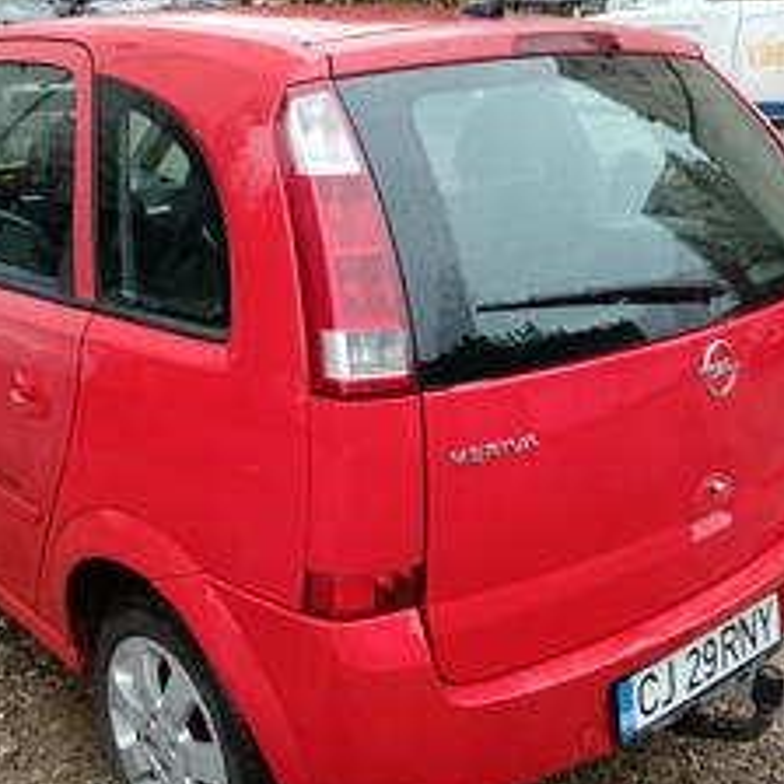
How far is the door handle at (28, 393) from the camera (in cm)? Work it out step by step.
Edge pixels: (10, 382), (51, 404)
Real size: about 9.4 cm
Apparent size = sqrt((51 - 10)^2 + (404 - 382)^2) = 47 px
Focal length: about 1090 px
Depth = focal length * real size / apparent size = 1090 * 9.4 / 47 = 218.0 cm
